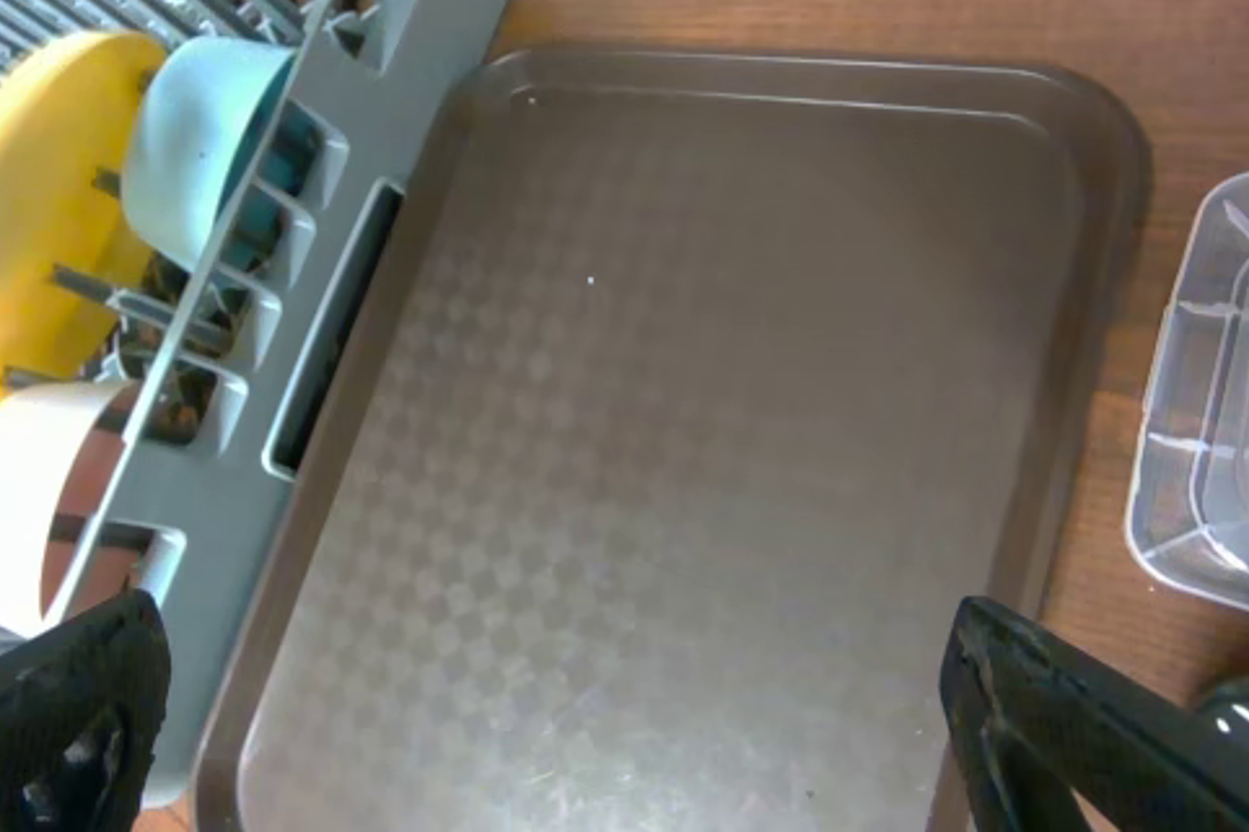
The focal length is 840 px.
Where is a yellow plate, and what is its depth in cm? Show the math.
Pixel: (24, 221)
Edge pixels: (30, 369), (51, 43)
Span in pixels = √((51 − 30)² + (369 − 43)²) = 327 px
Physical span ≈ 13.8 cm
Depth = focal length × physical span / span in pixels = 840 × 13.8 / 327 = 35.4 cm
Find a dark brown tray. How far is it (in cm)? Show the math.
Pixel: (698, 431)
Edge pixels: (341, 375), (1047, 556)
Span in pixels = √((1047 − 341)² + (556 − 375)²) = 729 px
Physical span ≈ 30.1 cm
Depth = focal length × physical span / span in pixels = 840 × 30.1 / 729 = 34.7 cm
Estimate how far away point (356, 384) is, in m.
0.408
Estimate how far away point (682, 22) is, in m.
0.396
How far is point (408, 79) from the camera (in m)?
0.405
